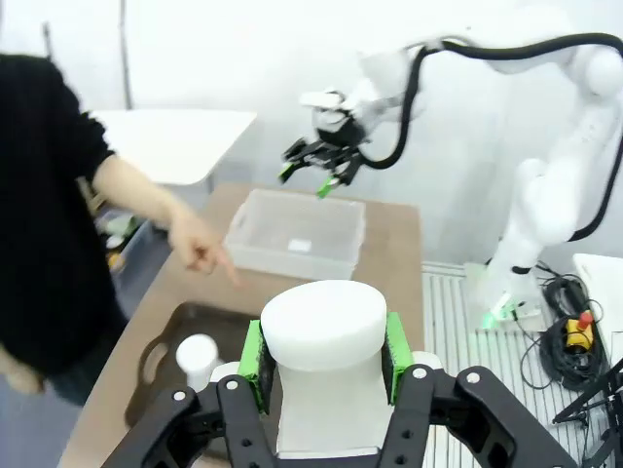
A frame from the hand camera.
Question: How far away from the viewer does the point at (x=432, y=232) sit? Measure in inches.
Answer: 72.1 in

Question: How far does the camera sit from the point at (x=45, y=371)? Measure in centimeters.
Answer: 58.4 cm

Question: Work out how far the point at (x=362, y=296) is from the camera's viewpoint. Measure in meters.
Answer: 0.129 m

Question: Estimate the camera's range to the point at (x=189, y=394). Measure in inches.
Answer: 3.7 in

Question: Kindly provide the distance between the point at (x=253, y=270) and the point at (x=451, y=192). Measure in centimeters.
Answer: 124.3 cm

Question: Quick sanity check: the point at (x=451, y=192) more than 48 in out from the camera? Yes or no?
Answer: yes

